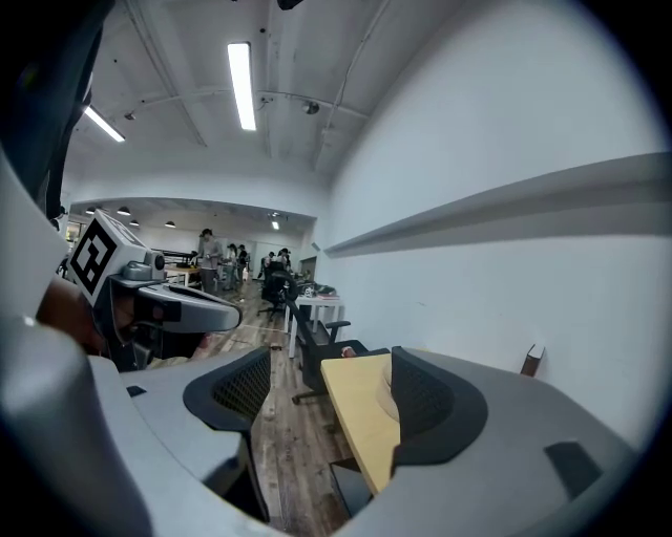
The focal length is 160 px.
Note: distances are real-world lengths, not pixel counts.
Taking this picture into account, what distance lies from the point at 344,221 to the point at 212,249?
271.5 centimetres

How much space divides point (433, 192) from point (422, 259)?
40.8 centimetres

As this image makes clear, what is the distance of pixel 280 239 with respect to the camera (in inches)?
189.69

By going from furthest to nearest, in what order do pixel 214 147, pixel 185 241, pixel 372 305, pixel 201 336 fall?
pixel 185 241 > pixel 214 147 > pixel 372 305 > pixel 201 336

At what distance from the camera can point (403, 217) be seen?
90.2 centimetres

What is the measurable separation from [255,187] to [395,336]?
128.32 inches

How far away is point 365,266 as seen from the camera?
1616mm

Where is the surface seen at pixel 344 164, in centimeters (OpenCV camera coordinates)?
(19.1, -171.2, 226.7)

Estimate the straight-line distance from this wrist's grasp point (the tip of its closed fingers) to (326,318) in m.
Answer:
2.406

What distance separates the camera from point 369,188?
1.389 metres

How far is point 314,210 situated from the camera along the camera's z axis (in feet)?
9.866

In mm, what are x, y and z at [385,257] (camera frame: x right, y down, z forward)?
(447, -113, 1304)

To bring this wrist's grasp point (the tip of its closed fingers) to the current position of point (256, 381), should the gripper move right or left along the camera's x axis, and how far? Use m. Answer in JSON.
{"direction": "left", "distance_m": 0.033}

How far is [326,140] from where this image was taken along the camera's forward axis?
2106mm

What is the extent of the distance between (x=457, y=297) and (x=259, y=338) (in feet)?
7.810

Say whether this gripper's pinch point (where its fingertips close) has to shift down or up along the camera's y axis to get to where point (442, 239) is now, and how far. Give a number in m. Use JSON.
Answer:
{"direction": "up", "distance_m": 0.229}

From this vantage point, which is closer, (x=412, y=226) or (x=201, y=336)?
(x=201, y=336)

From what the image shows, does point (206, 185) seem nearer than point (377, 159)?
No

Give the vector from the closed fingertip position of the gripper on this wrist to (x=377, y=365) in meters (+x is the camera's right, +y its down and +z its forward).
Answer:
(0.199, 0.356, 0.508)

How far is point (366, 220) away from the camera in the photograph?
4.478 ft

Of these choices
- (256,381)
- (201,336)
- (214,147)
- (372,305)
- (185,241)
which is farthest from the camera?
(185,241)

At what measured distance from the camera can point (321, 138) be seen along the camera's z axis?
6.822 feet

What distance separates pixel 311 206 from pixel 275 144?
1.382m

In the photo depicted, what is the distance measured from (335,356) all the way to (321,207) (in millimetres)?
2717

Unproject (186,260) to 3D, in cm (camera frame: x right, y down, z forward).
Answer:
(-336.1, -23.5, 288.7)

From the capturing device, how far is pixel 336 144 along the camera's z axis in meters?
2.183

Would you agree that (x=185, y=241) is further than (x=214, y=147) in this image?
Yes
